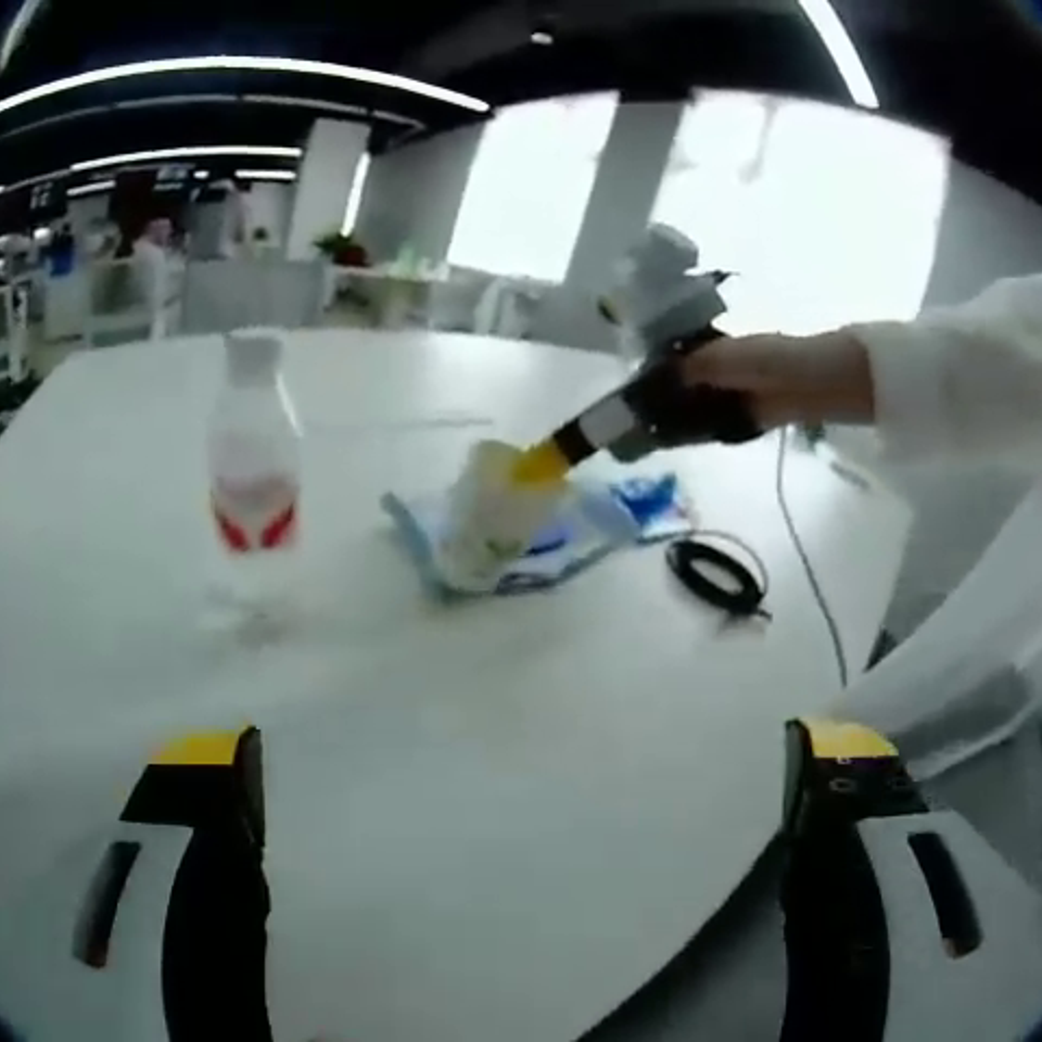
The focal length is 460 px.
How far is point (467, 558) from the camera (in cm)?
29.4
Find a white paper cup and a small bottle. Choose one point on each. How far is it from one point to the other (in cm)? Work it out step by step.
White paper cup: pixel (496, 515), depth ≈ 28.1 cm
Small bottle: pixel (255, 433), depth ≈ 19.9 cm
Gap in the image plane ≈ 12.4 cm
Depth gap = 28.1 - 19.9 = 8.2 cm
Straight-line distance = sqrt(gap in the image plane^2 + depth gap^2) = sqrt(12.4^2 + 8.2^2) = 14.9 cm
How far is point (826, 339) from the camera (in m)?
0.211
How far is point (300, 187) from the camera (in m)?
3.726
